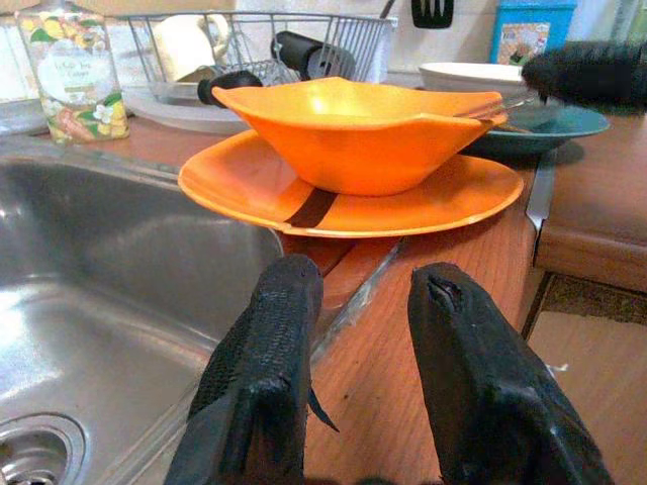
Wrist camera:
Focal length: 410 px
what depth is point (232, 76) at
440 mm

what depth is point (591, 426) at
346 mm

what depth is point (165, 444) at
118 mm

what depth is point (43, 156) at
370 mm

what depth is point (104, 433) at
311 mm

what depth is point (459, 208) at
251 mm

